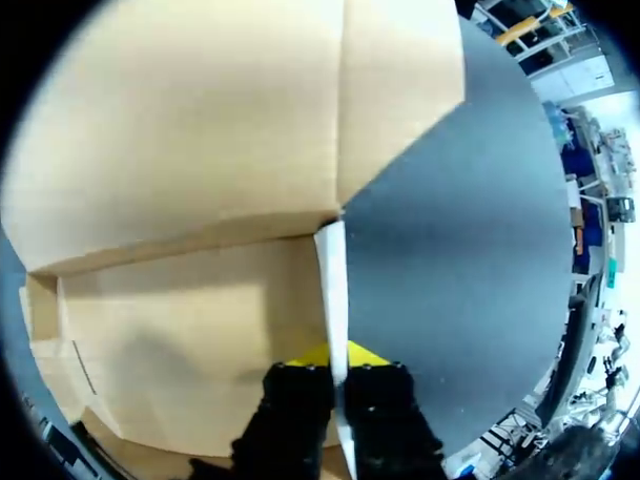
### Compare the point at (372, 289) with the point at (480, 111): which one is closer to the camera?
The point at (372, 289)

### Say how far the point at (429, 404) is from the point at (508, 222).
16 centimeters

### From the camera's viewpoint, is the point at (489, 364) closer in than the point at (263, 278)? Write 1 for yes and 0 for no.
0

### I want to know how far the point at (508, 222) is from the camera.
14 centimeters

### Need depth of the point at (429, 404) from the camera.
11 centimeters

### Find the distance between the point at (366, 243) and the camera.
11 centimeters

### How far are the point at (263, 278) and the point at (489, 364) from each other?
20 centimeters

